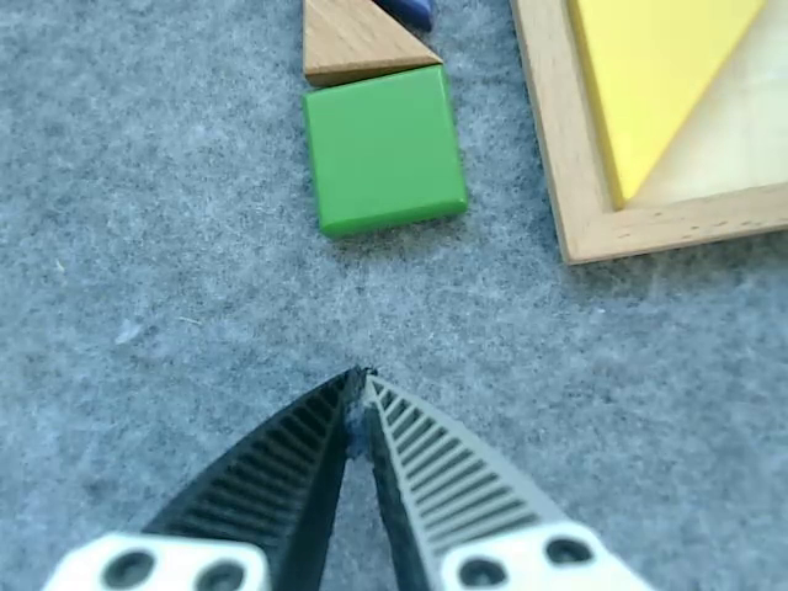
1. If I poke the right side of the yellow triangle located at x=653, y=54, as seen in the image, does it move closer to the green square?
Yes
2. Would pulling the yellow triangle located at x=653, y=54 toward the plain wood triangle located at x=353, y=42 mean dragging it to the left in the image?
Yes
3. Using top-left origin pixel coordinates, which of the green square or the plain wood triangle located at x=353, y=42 has the minimum vertical coordinate?
The plain wood triangle
